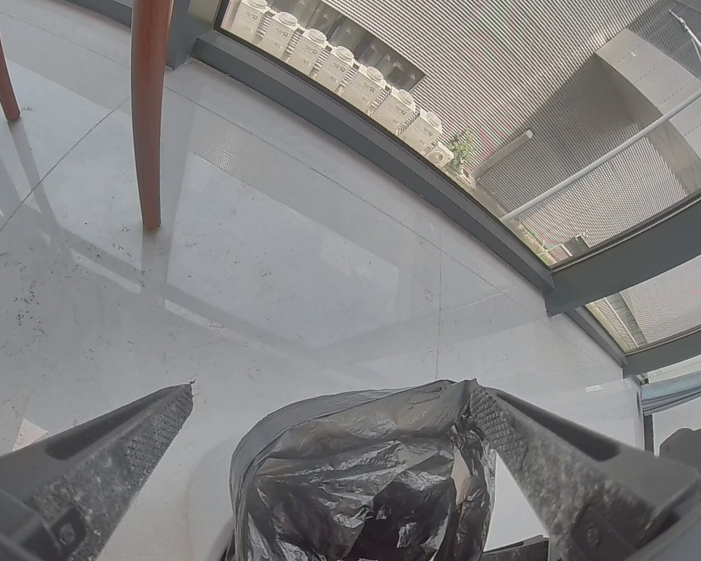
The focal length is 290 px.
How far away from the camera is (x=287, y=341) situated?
421 mm

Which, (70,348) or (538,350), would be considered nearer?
(70,348)

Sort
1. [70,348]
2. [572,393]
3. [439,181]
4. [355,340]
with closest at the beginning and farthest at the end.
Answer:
[70,348] → [355,340] → [439,181] → [572,393]

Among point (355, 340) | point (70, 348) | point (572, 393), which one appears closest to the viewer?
point (70, 348)

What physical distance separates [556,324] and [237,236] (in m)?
1.145

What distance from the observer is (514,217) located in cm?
81.7

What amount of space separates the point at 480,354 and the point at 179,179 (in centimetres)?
72.1

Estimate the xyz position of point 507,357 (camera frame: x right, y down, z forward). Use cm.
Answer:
(41.9, 21.0, 74.2)

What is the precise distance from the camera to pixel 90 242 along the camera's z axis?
286 millimetres

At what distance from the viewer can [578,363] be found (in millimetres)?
1070

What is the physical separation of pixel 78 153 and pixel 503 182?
93.0cm

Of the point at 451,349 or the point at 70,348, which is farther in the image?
the point at 451,349

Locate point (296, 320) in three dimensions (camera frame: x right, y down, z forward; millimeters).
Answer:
(-81, 62, 440)

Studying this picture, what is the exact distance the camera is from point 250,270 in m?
0.418

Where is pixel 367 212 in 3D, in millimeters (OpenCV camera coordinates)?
(36, -139, 600)

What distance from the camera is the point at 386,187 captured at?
0.665 m

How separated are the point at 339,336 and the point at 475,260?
500 mm

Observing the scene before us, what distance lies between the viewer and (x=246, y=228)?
43.3 cm

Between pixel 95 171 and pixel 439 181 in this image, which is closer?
pixel 95 171

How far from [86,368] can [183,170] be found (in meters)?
0.312

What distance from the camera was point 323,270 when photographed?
1.629 ft

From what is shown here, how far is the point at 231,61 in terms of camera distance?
470 mm

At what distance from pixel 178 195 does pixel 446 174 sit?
0.637 meters
